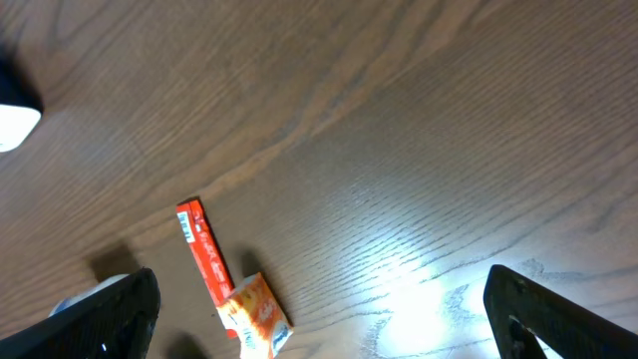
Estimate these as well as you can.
> Rotating the picture 90 degrees counterclockwise, which would sit farther left, the small crinkled packet at (251, 313) or the red packet at (197, 233)?
the red packet
> A graduated filter darkens the photo progressively toward its top edge. Which of the red packet at (197, 233) or the small crinkled packet at (251, 313) gets darkened more?
the red packet
> Seen from the camera, would moving leftward make the gripper's sideways miss of the small crinkled packet at (251, 313) worse?
no
> If the centre marker had to be moved to sit on the red packet at (197, 233), should the marker go right or left?
left
